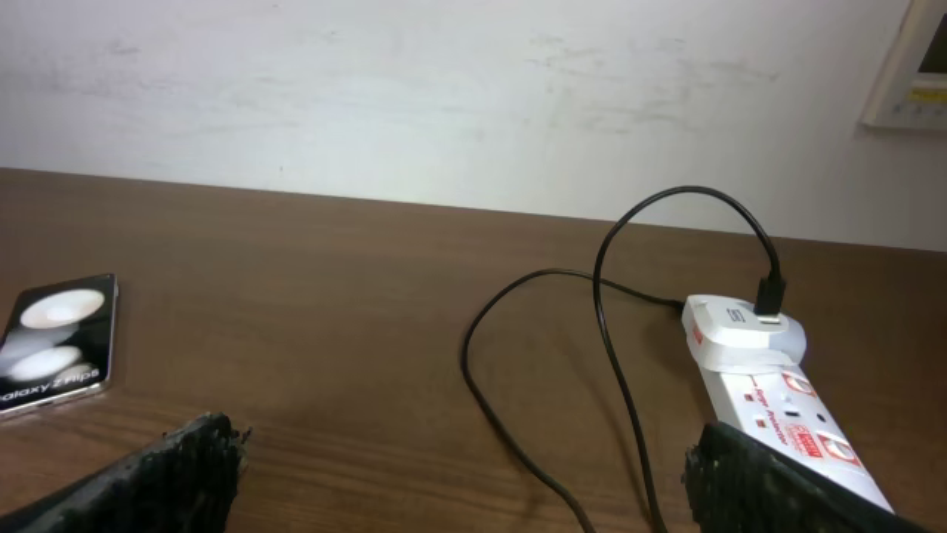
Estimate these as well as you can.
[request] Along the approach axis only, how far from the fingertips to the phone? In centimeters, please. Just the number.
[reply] 25.2
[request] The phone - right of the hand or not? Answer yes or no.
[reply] no
